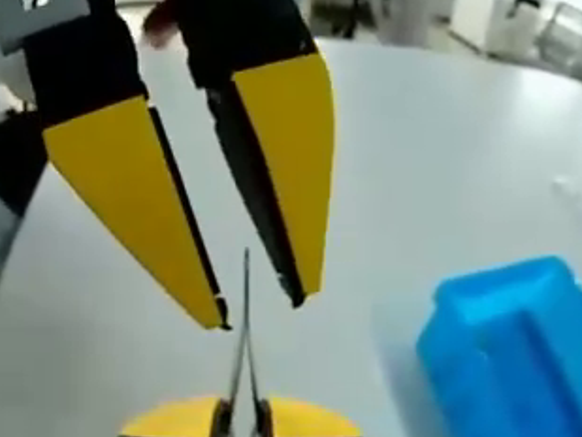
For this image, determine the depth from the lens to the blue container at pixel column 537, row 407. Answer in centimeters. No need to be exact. 21 cm
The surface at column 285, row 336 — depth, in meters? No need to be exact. 0.25 m
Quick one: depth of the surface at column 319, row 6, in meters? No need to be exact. 2.17 m
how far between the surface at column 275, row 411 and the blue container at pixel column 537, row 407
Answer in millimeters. 228 mm
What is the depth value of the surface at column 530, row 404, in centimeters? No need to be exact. 22 cm
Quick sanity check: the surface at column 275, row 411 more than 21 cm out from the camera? no
